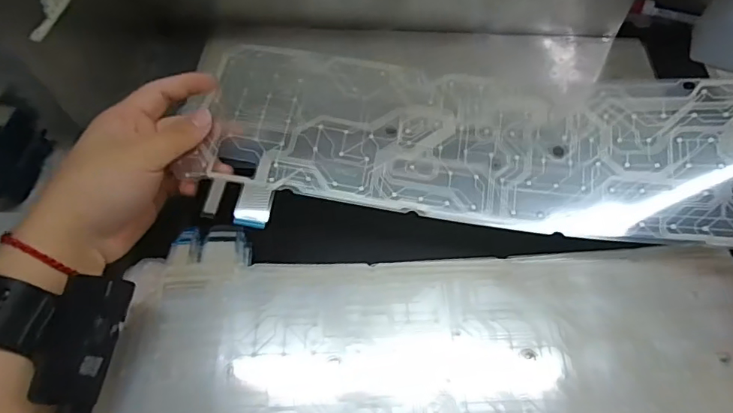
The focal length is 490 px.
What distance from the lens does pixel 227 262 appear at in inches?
14.05

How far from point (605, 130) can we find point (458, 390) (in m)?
0.212

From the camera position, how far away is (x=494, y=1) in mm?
461

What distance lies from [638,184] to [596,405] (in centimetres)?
14.9

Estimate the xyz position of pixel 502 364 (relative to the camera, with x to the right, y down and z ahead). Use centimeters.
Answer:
(8.7, 10.1, 31.1)

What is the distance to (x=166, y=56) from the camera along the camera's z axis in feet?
1.680

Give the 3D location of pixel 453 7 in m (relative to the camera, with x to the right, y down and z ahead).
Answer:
(0.086, -0.195, 0.467)

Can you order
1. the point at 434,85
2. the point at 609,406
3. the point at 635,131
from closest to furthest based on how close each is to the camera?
the point at 609,406 < the point at 635,131 < the point at 434,85

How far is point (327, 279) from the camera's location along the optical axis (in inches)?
13.61

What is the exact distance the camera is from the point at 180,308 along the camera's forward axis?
0.341 metres

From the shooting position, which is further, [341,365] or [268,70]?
[268,70]

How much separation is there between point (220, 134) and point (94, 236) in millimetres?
106

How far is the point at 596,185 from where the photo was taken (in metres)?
0.337

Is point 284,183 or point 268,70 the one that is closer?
point 284,183

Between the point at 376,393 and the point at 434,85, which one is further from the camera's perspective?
the point at 434,85

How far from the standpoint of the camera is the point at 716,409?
295mm

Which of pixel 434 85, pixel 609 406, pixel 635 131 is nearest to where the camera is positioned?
pixel 609 406

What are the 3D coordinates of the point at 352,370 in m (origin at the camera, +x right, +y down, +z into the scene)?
(-0.008, 0.104, 0.313)

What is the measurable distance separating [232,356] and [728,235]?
1.086 feet

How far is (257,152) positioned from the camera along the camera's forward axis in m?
0.352

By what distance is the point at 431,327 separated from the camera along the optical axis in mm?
324

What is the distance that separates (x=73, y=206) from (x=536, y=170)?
1.015ft

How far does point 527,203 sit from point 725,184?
127 mm
